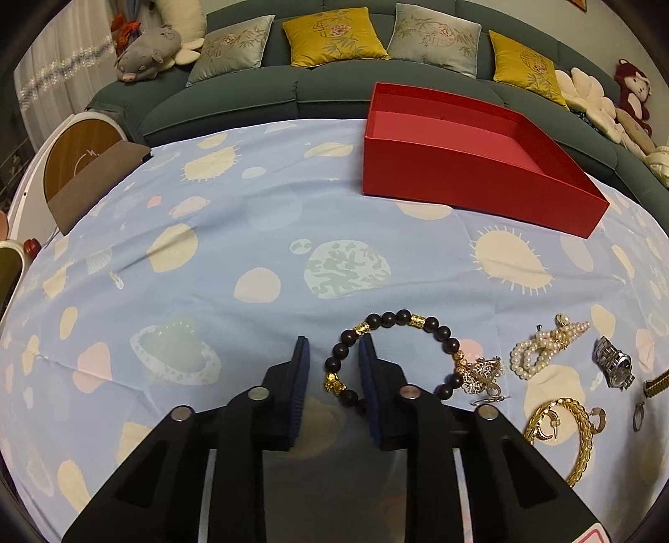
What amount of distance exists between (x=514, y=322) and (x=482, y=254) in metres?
0.054

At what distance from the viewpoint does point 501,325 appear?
0.127 metres

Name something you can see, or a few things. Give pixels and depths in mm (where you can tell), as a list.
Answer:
- filigree earring [483, 374]: 111 mm
- red open box [473, 159]: 149 mm
- silver watch [613, 368]
- green sofa [251, 88]: 672 mm
- pearl bracelet [544, 349]
- gold chain bracelet [581, 435]

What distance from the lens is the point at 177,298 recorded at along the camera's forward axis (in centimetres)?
14.7

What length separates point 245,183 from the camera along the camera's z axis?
22.0 centimetres

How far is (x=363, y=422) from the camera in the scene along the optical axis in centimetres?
10.4

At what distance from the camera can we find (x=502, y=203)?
171mm

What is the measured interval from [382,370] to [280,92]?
2.914 feet

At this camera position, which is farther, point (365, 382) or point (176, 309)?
point (176, 309)

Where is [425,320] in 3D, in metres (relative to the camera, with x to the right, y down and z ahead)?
(0.047, 0.021, 0.130)

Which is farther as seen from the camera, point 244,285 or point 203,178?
point 203,178

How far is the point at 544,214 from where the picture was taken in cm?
16.6

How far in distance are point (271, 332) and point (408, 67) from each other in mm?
1044

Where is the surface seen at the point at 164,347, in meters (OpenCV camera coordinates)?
(-0.102, 0.039, 0.126)

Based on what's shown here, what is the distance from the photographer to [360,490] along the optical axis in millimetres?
84

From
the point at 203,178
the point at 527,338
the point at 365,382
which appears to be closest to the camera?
the point at 365,382

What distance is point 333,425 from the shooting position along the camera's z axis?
0.340ft

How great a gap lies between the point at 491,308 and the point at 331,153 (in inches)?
8.08
